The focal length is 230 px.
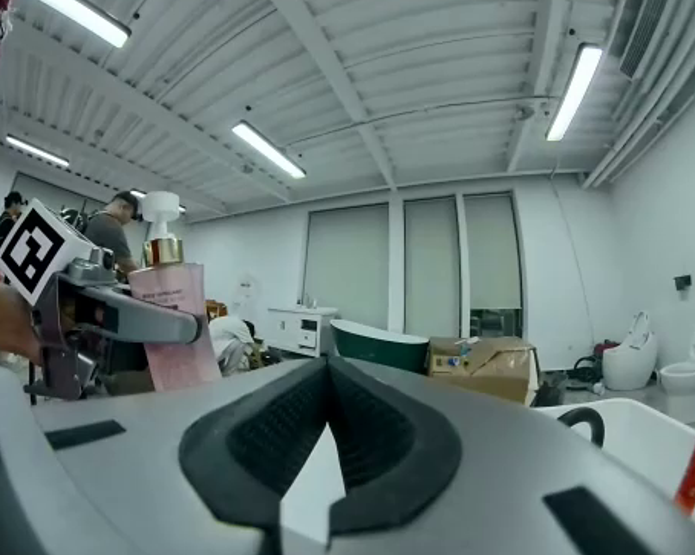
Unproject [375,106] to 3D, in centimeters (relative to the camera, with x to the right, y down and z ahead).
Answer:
(32.4, -175.8, 200.3)

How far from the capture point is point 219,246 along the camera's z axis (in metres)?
5.018

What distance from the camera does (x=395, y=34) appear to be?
3.890 ft

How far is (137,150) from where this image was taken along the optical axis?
7.939 ft

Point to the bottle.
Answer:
[185,364]

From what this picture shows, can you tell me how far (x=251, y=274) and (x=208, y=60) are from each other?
3.773m

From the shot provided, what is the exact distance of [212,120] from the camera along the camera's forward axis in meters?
2.071

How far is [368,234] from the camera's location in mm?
3721

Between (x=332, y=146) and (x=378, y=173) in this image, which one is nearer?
(x=332, y=146)

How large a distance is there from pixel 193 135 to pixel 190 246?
4.290 metres

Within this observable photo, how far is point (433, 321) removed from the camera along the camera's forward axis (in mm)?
3282

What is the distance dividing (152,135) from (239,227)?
2765 mm

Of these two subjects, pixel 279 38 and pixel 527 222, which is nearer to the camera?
pixel 279 38

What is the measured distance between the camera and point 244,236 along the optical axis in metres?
4.718

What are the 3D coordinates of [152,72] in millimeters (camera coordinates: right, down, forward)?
(-1871, -1917, 1240)

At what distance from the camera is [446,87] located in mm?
1675

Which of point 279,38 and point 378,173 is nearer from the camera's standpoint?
point 279,38

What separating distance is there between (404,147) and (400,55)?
4.413ft
